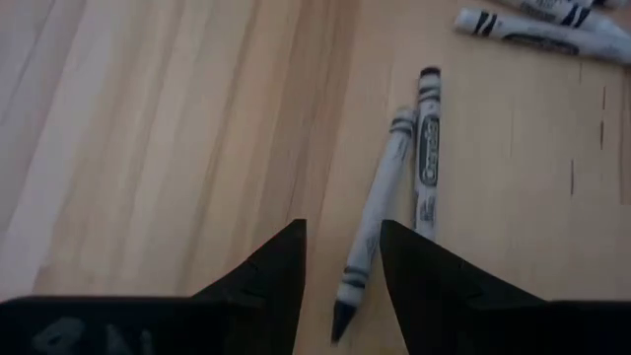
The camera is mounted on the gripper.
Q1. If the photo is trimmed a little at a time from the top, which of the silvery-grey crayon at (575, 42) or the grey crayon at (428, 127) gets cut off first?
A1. The silvery-grey crayon.

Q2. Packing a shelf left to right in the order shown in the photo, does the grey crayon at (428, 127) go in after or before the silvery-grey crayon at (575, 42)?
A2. Before.

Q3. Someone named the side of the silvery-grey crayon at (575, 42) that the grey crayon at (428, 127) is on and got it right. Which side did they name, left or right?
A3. Left.

